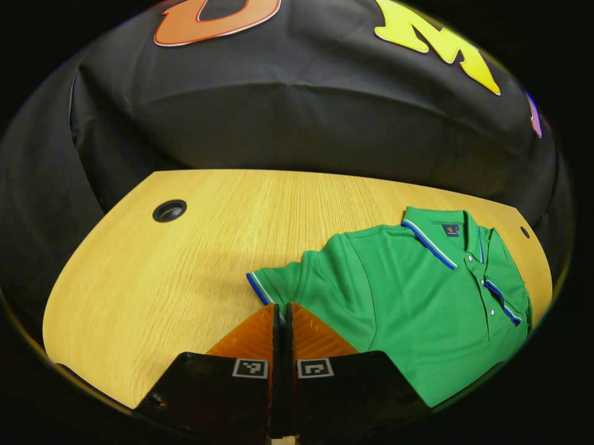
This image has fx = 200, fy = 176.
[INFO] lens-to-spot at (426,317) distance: 13.7 cm.
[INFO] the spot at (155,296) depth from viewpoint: 13.4 cm.
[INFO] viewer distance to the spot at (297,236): 22.0 cm.
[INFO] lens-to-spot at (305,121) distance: 28.8 cm.
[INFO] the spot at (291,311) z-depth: 12.6 cm.
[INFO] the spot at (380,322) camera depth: 13.7 cm.
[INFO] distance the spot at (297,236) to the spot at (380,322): 13.5 cm.
